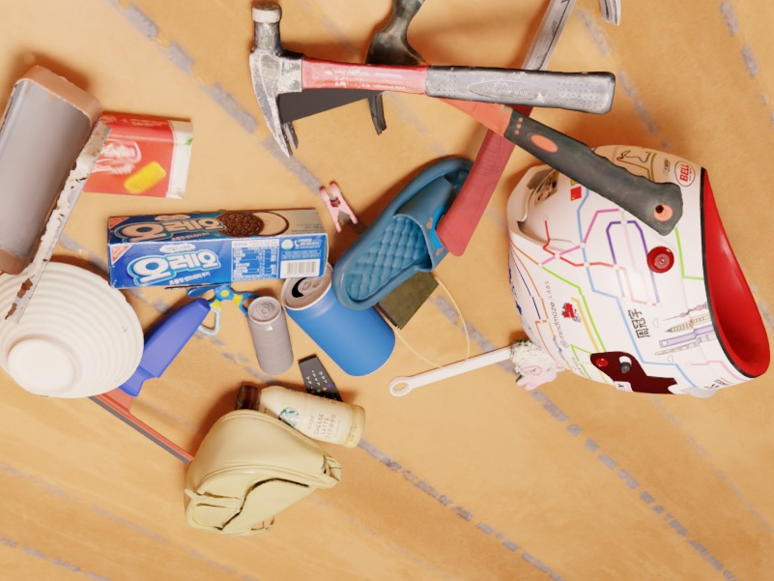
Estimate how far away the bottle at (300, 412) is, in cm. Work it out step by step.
Edges: (236, 397), (363, 430)
Physical span parallel to the image plane: about 16.6 cm
Span in pixels = sqrt((363 - 236)^2 + (430 - 397)^2) = 131 px
Focal length: about 890 px
Depth = focal length * physical span / span in pixels = 890 * 16.6 / 131 = 112.8 cm
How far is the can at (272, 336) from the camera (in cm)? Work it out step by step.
Edges: (260, 296), (280, 374)
Physical span parallel to the image plane: about 9.5 cm
Span in pixels = sqrt((280 - 260)^2 + (374 - 296)^2) = 81 px
Depth = focal length * physical span / span in pixels = 890 * 9.5 / 81 = 104.4 cm
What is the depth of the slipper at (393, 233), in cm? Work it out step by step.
Edges: (471, 162), (341, 304)
Physical span parallel to the image plane: about 20.9 cm
Span in pixels = sqrt((471 - 341)^2 + (304 - 162)^2) = 193 px
Depth = focal length * physical span / span in pixels = 890 * 20.9 / 193 = 96.4 cm
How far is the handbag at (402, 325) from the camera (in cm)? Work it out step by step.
Edges: (415, 274), (470, 356)
Physical span parallel to the image plane: about 12.0 cm
Span in pixels = sqrt((470 - 415)^2 + (356 - 274)^2) = 99 px
Depth = focal length * physical span / span in pixels = 890 * 12.0 / 99 = 107.9 cm
